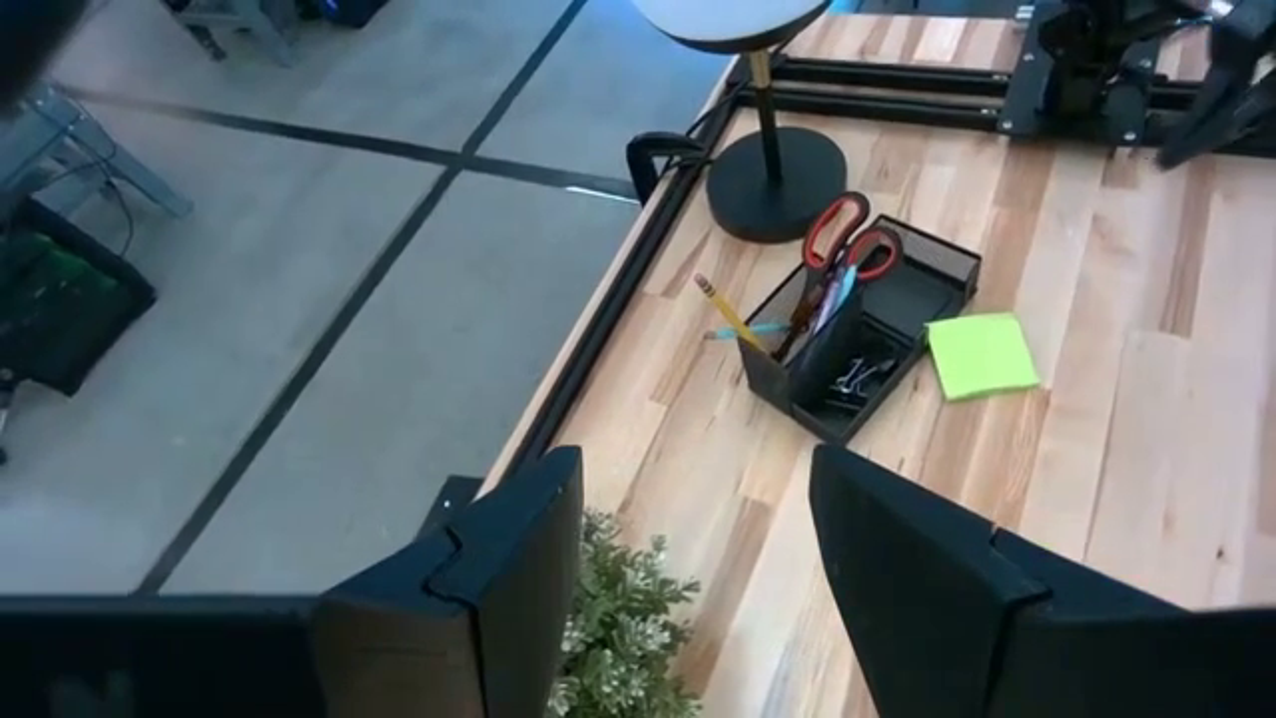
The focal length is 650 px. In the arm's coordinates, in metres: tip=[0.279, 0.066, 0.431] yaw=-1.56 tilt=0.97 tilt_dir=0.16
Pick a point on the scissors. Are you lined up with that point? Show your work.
Scissors: at (844, 266)
Where the gripper would land if it went straight down: below the picture
Offset right in the picture: about 0.083 m
Offset up in the picture: about 0.302 m
Picture right, in the arm's axes = (cos(yaw), sin(yaw)) = (cos(-1.56), sin(-1.56)) = (0.011, -1.000)
Picture up, in the arm's axes = (-sin(yaw), cos(yaw)) = (1.000, 0.011)
Move = offset right * picture right + offset up * picture up = 0.083 * (0.011, -1.000) + 0.302 * (1.000, 0.011) = (0.303, -0.080) m
Target = tip + move = (0.279, 0.066) + (0.303, -0.080) = (0.582, -0.014) m
Distance to move = sqrt(0.303^2 + (-0.080)^2) = 0.313 m
Lined up (within 0.02 m)? 0.313 >= 0.02, so no
